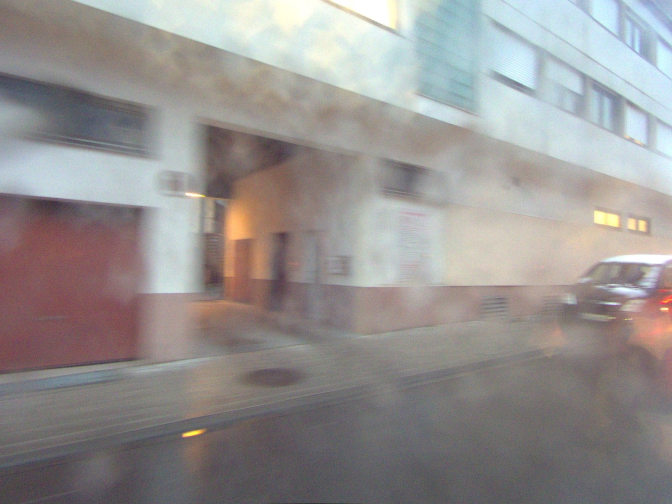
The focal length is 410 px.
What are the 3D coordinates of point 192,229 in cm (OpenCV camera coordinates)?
(-215, -33, 609)

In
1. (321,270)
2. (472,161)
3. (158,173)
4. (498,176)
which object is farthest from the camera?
(498,176)

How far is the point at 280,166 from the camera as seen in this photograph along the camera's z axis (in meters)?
11.0

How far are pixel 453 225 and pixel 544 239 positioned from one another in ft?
13.6

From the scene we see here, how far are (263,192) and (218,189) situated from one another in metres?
2.42

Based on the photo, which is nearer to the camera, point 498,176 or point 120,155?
point 120,155

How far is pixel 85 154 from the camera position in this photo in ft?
17.3

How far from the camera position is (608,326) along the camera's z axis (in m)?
8.24

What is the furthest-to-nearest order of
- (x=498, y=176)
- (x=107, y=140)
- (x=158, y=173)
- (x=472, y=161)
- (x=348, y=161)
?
(x=498, y=176)
(x=472, y=161)
(x=348, y=161)
(x=158, y=173)
(x=107, y=140)

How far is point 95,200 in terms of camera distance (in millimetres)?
5363

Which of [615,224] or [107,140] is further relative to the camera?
[615,224]

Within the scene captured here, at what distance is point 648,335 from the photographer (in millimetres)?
8004

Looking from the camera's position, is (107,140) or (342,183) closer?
(107,140)

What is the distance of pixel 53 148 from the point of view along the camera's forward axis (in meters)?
5.04

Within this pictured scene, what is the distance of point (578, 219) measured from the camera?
13543 mm

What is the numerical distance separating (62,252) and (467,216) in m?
8.30

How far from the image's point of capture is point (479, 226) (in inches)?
408

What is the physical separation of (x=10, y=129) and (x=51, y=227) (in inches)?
47.6

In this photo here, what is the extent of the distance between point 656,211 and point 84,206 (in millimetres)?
20645

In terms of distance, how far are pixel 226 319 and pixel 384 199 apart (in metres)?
4.38

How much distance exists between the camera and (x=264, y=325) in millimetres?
8704

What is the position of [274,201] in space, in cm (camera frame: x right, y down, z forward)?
(-171, -132, 1129)

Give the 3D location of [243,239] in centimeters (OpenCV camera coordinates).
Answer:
(-286, -37, 1272)
